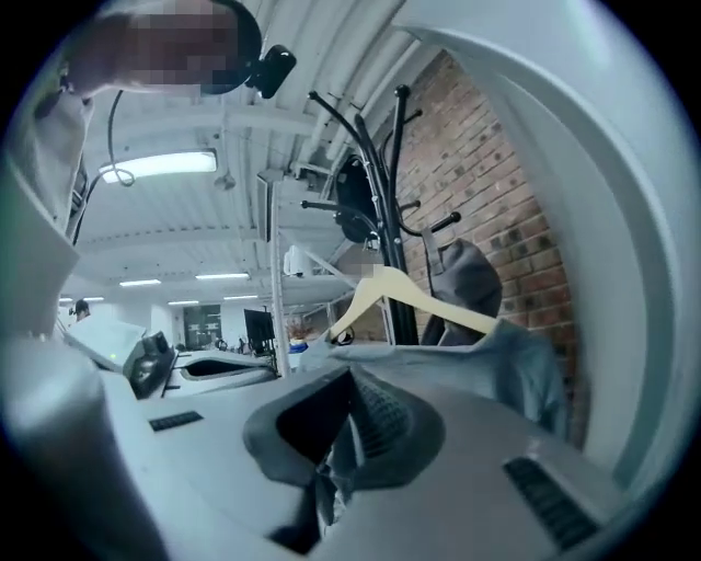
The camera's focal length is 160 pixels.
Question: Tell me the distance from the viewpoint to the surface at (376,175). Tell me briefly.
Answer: Close to 320 mm.

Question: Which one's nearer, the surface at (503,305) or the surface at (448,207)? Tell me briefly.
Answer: The surface at (503,305) is nearer.

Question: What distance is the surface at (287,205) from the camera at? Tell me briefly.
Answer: The depth is 837 mm.

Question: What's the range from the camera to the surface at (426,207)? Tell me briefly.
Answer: Around 757 mm.

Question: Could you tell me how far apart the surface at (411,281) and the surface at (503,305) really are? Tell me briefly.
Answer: Somewhere around 551 mm.

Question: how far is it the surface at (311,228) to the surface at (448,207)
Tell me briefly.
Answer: Best guess: 837 mm.

